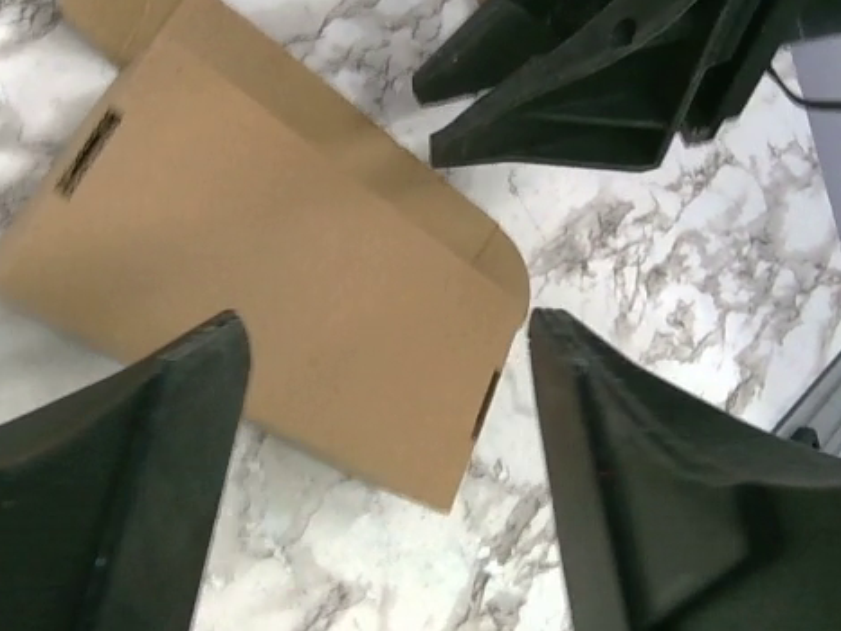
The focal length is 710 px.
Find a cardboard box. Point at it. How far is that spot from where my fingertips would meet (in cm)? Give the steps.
Where the fingertips would meet: pixel (388, 324), depth ~ 14.9 cm
Cardboard box: pixel (222, 182), depth ~ 22.9 cm
Ahead = object depth - fingertip depth = 22.9 - 14.9 = 8.0 cm
Right of the fingertips ~ -5.8 cm
Down from the fingertips ~ -3.6 cm
Straight-line distance = sqrt(ahead**2 + right**2 + down**2) = sqrt(8.0**2 + (-5.8)**2 + (-3.6)**2) = 10.5 cm
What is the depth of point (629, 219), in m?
0.453
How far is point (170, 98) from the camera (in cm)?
22.1
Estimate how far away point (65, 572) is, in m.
0.072
